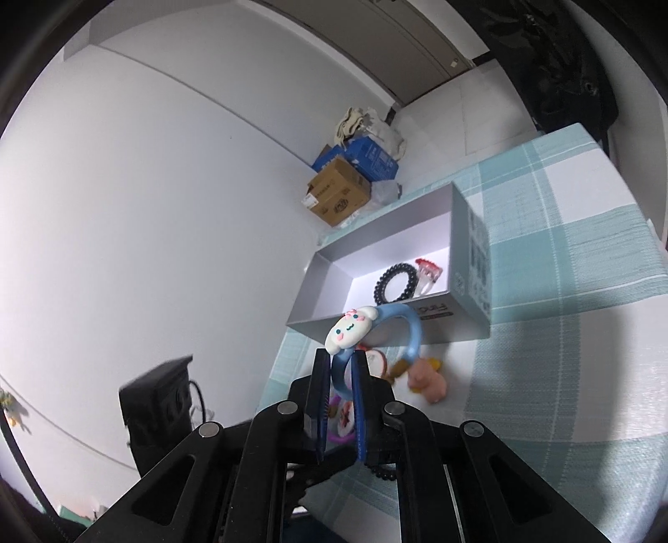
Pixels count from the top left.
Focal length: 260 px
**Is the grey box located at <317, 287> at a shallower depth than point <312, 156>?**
yes

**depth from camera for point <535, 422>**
approximately 96 mm

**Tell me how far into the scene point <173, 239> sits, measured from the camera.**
approximately 870 mm

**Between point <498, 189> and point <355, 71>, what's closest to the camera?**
point <498, 189>

